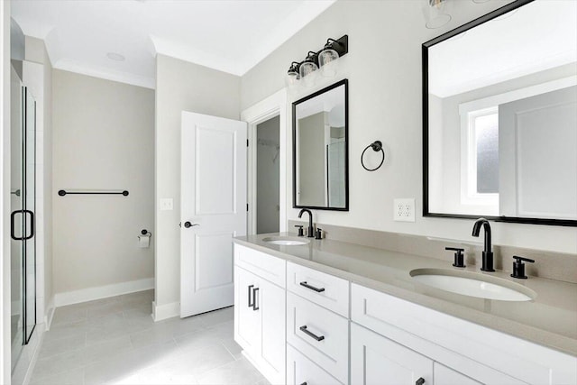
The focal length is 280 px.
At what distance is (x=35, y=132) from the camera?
241 centimetres

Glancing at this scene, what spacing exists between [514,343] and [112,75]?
13.3 ft

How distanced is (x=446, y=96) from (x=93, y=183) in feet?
11.5

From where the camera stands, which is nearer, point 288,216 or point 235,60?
point 288,216

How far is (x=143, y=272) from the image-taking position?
137 inches

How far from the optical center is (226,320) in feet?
8.57

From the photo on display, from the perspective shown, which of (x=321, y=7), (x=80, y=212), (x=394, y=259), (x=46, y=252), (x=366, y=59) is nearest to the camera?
(x=394, y=259)

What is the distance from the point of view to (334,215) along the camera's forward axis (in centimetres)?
198

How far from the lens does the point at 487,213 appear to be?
119 centimetres

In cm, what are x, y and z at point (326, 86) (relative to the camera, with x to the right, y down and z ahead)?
(28, -78, 204)

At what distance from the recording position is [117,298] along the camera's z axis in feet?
10.4

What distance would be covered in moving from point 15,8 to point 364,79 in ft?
8.92

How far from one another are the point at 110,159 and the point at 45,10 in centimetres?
151

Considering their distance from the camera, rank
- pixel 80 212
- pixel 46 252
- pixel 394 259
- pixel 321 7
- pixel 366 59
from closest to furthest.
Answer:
pixel 394 259
pixel 366 59
pixel 321 7
pixel 46 252
pixel 80 212

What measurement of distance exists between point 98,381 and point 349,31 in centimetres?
278

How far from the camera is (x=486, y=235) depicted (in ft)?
3.57

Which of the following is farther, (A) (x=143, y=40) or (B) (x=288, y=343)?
(A) (x=143, y=40)

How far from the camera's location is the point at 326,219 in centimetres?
204

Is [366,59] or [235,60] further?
[235,60]

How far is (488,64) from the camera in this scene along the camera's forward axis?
1.21 metres

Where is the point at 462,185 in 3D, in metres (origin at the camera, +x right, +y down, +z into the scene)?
(0.80, -0.03, 1.28)

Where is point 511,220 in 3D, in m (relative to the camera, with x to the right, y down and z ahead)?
(0.89, 0.11, 1.11)

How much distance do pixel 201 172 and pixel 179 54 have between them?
3.97 ft
